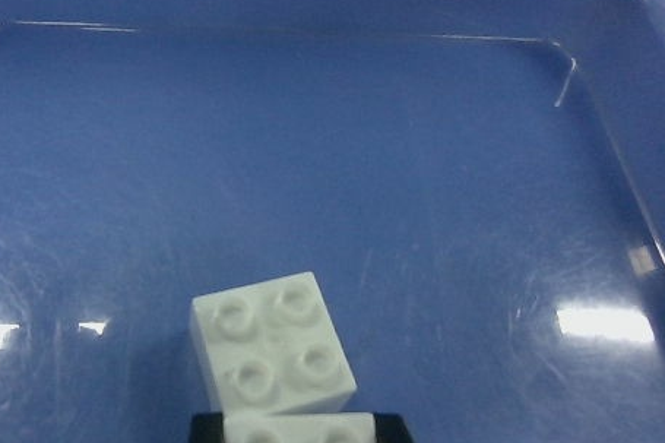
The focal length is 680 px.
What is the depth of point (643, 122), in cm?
22.9
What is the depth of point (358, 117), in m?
0.231
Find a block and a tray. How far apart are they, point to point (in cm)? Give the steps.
Block: pixel (268, 347), depth ≈ 16.2 cm
Tray: pixel (95, 120), depth ≈ 21.8 cm
Offset across the image ≈ 8.2 cm
Depth offset = 21.8 − 16.2 = 5.6 cm
Total distance = √(offset across the image² + depth offset²) = √(8.2² + 5.6²) = 9.9 cm
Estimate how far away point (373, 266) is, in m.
0.201
